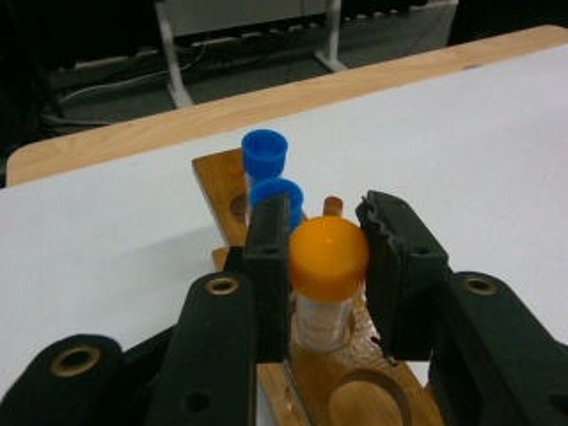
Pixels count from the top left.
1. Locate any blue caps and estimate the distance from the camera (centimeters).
(265, 153), 13.1 cm
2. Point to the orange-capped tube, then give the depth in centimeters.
(327, 260), 8.9 cm
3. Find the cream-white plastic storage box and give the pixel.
I don't see any cream-white plastic storage box in this image.
